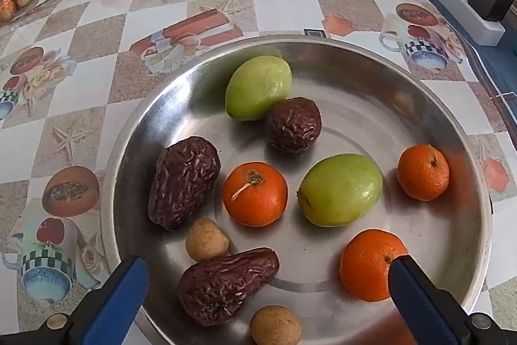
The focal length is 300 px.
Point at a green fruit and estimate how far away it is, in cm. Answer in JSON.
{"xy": [342, 187], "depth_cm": 15.0}
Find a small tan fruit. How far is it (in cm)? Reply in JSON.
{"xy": [206, 240], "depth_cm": 14.6}
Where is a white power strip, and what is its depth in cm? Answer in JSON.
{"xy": [486, 32], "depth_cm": 25.8}
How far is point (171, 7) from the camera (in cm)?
26.0
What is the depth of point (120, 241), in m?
0.14
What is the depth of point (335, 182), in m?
0.15
